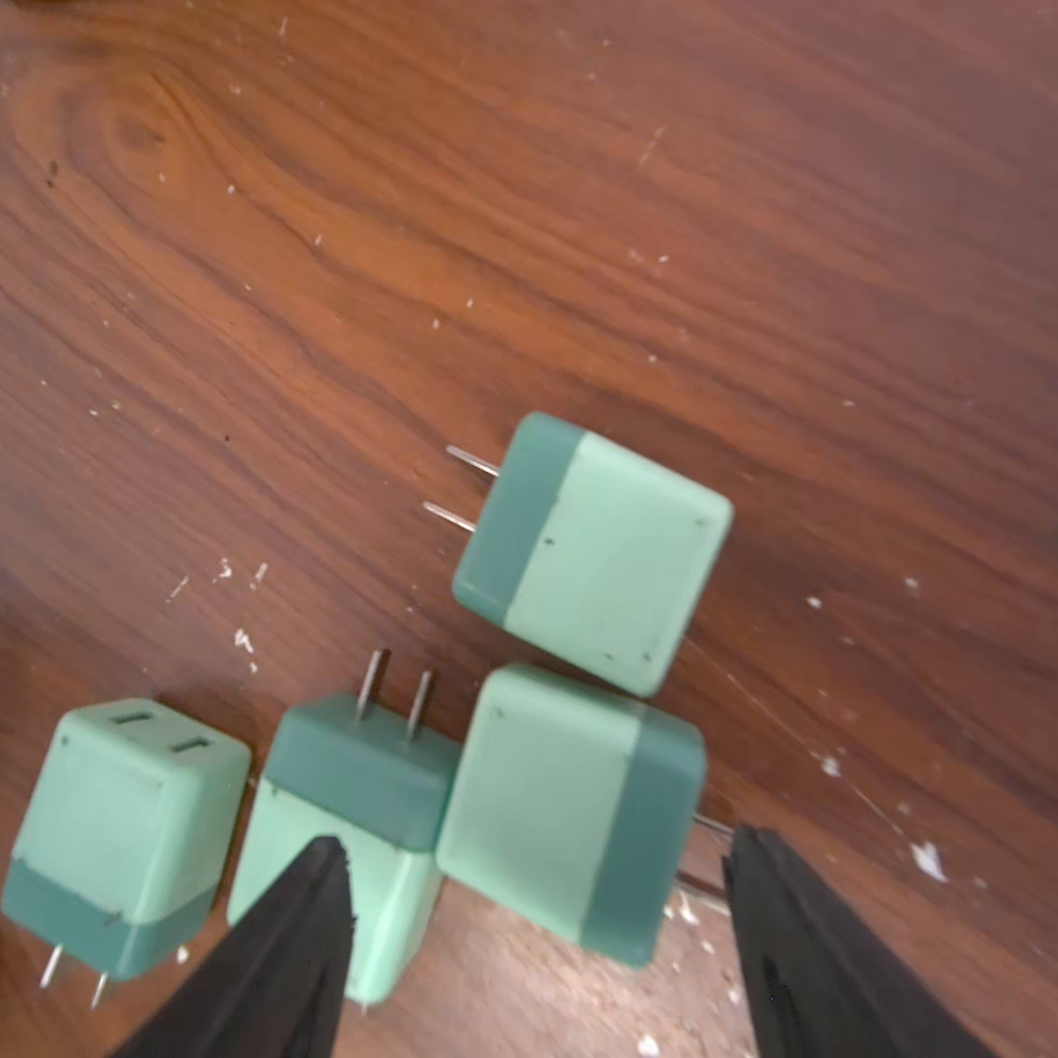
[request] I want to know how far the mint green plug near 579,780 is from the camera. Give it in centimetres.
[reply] Estimated at 11.9 centimetres.
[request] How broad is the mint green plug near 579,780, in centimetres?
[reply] 4.7 centimetres, roughly.
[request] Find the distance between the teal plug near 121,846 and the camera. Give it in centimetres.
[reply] The camera is 13.5 centimetres from the teal plug near 121,846.
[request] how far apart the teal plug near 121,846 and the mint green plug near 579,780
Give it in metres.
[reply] Looks like 0.107 metres.
